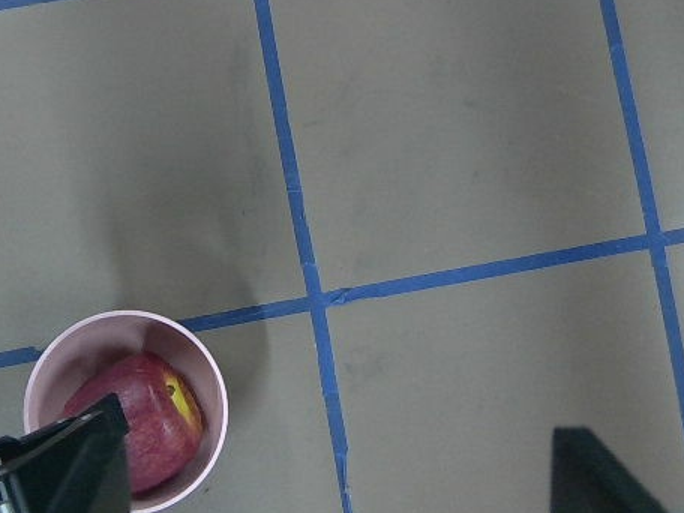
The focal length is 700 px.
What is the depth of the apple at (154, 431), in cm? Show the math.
True size: about 7.5 cm
Opposite edges: (101, 372), (185, 466)
Size in the image = sqrt((185 - 101)^2 + (466 - 372)^2) = 126 px
Depth = focal length * true size / size in the image = 700 * 7.5 / 126 = 41.7 cm
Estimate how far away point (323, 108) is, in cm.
47.2
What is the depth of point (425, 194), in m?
0.47
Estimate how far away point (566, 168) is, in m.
0.47
